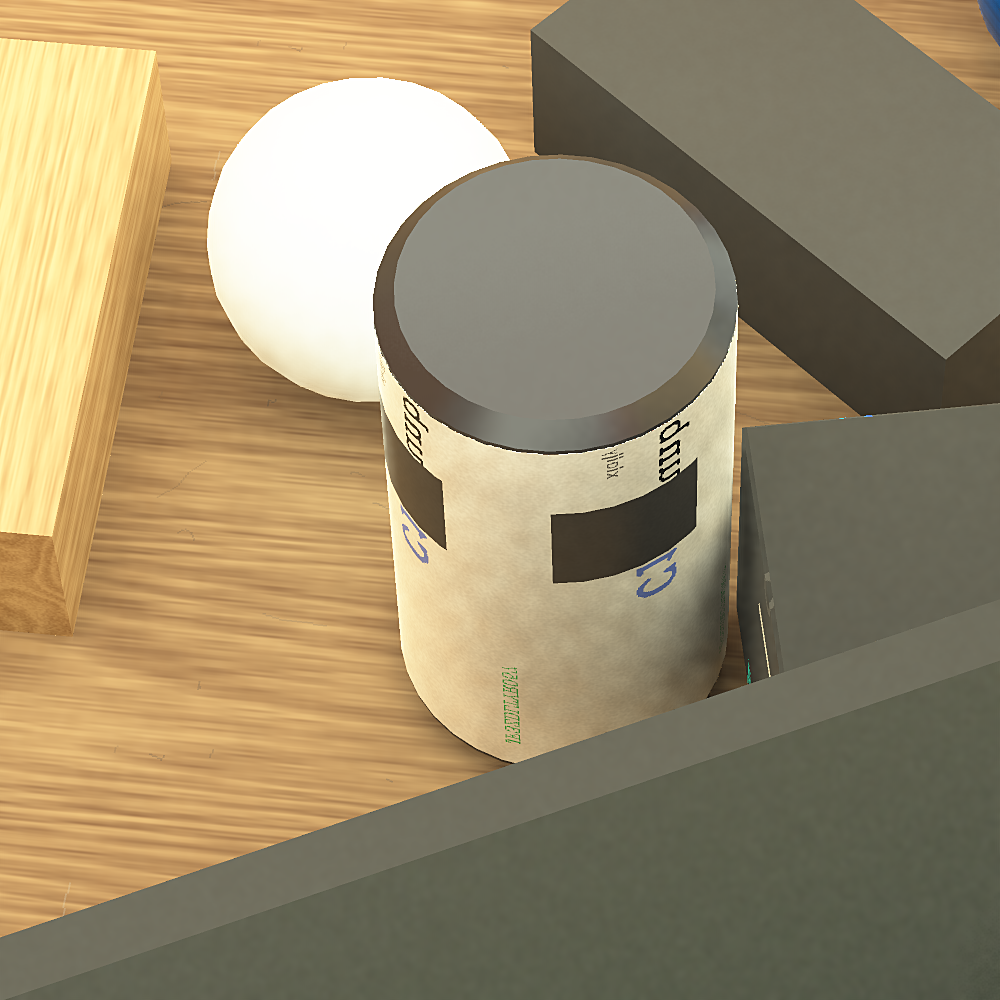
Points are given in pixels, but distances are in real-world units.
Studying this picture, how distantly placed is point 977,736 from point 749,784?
0.135 feet

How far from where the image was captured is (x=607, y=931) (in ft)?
2.387

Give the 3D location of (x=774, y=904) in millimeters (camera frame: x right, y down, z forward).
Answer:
(46, 67, 742)

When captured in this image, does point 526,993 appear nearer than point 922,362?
Yes

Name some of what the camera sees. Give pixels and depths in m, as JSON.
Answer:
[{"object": "ball", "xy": [330, 219], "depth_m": 0.886}]

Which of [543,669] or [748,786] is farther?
[543,669]

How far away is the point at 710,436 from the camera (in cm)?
81.0

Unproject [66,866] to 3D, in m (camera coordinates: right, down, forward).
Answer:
(-0.085, 0.072, 0.879)

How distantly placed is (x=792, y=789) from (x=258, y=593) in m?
0.225

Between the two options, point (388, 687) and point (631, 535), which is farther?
point (388, 687)

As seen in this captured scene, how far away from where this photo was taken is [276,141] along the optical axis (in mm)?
898

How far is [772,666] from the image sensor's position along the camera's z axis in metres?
0.836

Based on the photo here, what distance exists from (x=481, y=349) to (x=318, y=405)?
5.78 inches

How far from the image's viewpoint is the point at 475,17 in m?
0.993

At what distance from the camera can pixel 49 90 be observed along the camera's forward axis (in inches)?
36.89

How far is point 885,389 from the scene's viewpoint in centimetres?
91.6

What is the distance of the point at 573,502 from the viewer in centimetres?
80.1

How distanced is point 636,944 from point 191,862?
6.52 inches
